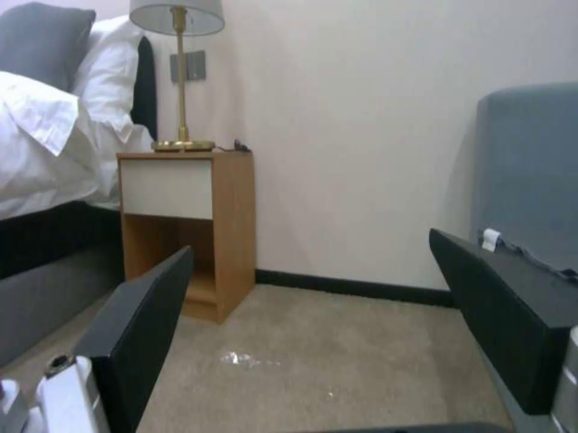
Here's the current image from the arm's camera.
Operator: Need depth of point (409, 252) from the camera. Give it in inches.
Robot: Looks like 44.6 inches.
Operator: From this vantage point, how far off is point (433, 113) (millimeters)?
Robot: Looks like 1053 millimeters.
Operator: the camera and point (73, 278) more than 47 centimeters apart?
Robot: Yes
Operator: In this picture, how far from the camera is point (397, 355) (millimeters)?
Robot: Approximately 869 millimeters.
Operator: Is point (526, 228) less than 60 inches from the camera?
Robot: Yes
